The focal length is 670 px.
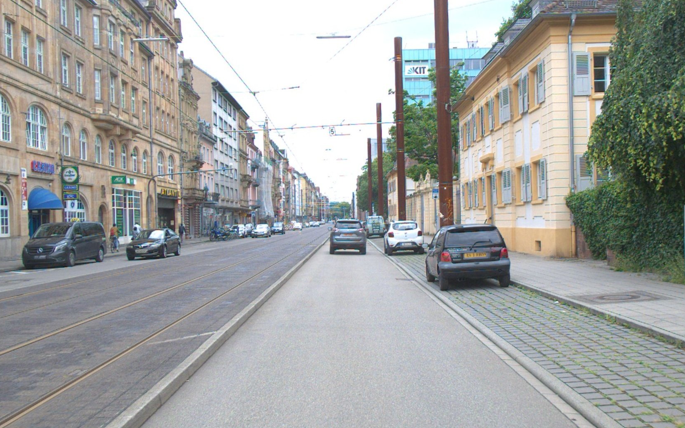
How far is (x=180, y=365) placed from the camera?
669 centimetres

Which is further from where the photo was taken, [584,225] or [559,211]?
[559,211]

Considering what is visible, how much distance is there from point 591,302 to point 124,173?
146 ft

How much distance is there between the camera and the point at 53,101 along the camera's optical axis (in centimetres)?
3841

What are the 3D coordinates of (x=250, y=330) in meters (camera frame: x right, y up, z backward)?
(-1.29, -1.57, -9.42)

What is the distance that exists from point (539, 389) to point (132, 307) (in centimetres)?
800

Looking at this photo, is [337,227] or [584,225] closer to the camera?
[584,225]

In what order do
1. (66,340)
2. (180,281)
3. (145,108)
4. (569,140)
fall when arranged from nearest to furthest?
(66,340) < (180,281) < (569,140) < (145,108)

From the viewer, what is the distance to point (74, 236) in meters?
29.1

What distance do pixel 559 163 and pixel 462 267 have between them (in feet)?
28.9

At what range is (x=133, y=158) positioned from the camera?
53883mm

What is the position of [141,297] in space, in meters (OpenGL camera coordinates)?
(-4.03, -1.59, -13.48)

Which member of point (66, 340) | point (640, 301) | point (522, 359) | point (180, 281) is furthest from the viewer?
point (180, 281)

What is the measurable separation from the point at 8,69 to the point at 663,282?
3193cm

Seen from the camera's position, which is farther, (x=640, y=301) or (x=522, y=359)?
(x=640, y=301)

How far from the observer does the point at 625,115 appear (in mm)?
13079

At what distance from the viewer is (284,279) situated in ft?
55.1

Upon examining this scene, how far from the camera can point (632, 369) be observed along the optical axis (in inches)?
260

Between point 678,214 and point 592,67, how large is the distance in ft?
30.5

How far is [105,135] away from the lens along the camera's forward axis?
47.0m

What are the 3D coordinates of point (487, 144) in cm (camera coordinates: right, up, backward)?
(662, 301, -3047)

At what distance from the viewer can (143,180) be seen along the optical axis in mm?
55010

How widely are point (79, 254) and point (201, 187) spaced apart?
48.8m
